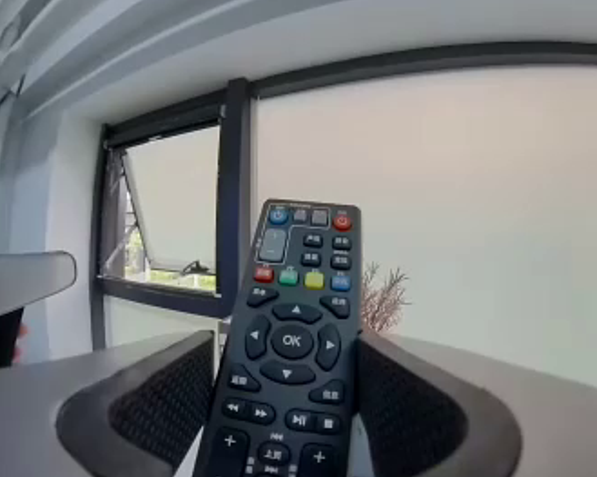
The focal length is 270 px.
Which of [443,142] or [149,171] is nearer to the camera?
[443,142]

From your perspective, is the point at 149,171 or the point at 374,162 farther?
the point at 149,171

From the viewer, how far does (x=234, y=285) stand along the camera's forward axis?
3.102 feet

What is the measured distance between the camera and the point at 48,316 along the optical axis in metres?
1.022

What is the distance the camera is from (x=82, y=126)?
1141mm

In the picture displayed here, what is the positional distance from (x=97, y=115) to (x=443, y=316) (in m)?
1.784

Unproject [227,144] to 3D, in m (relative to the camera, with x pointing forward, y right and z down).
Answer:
(0.970, -0.268, -0.354)

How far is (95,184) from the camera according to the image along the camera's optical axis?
49.60 inches

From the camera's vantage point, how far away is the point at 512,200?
736 mm

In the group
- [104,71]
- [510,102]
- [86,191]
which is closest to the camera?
[510,102]

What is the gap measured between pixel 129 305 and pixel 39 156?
0.984 m

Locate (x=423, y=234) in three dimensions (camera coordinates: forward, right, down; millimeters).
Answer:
(831, 396, -5)

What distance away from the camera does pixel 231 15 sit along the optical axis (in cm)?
69.9

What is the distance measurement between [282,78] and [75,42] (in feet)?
3.169

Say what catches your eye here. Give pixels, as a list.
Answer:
- black remote control [291,365]

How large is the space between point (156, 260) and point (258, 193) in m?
0.840

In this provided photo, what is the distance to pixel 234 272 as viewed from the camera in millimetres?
944

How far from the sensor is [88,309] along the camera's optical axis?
1240mm
